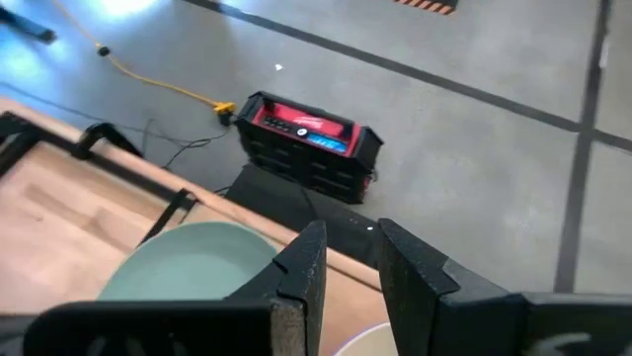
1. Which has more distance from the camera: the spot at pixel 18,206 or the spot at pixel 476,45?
It would be the spot at pixel 476,45.
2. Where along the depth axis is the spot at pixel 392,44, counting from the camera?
It's roughly 192 centimeters from the lens.
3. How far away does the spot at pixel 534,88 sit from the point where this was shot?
The depth is 178 centimeters.
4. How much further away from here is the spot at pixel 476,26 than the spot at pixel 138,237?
Around 150 centimeters, I think.
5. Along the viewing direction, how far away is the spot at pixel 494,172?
Roughly 154 centimeters.
